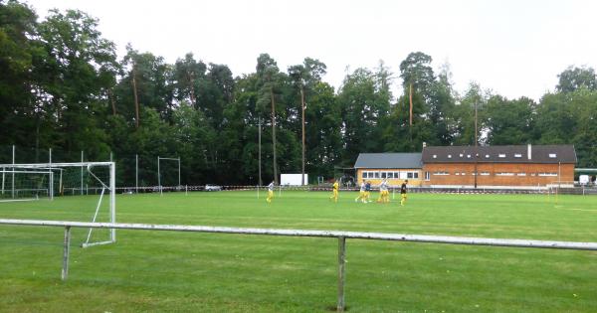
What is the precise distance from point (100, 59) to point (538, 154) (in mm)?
60429

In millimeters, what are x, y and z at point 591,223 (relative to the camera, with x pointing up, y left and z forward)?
(-2588, -11377, 18953)

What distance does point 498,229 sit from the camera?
1656 centimetres

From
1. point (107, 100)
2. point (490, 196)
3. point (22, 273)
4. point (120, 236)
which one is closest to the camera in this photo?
point (22, 273)

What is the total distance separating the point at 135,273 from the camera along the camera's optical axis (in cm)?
892

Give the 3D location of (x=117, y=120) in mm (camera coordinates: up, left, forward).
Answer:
(4751, 23953, 64750)

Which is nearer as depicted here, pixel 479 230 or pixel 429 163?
pixel 479 230

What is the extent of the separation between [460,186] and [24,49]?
58483mm

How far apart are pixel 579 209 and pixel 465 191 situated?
32.8 metres

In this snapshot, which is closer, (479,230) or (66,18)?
(479,230)

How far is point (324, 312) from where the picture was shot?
21.1ft

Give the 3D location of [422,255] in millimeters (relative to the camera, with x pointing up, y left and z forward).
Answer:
(-2199, -2738, 10789)

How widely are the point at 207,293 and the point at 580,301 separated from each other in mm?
5505

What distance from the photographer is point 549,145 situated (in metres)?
73.8

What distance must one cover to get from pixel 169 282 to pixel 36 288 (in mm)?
2009

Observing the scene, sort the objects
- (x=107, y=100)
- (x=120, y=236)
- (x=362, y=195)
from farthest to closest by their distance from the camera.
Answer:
(x=107, y=100) > (x=362, y=195) > (x=120, y=236)

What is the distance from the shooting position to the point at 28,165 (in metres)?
21.4

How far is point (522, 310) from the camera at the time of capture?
259 inches

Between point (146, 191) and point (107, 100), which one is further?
point (107, 100)

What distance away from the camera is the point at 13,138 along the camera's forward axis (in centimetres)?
4806

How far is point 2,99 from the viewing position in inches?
1874

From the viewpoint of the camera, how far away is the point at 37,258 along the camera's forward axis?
1041cm

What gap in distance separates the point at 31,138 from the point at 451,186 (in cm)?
5569
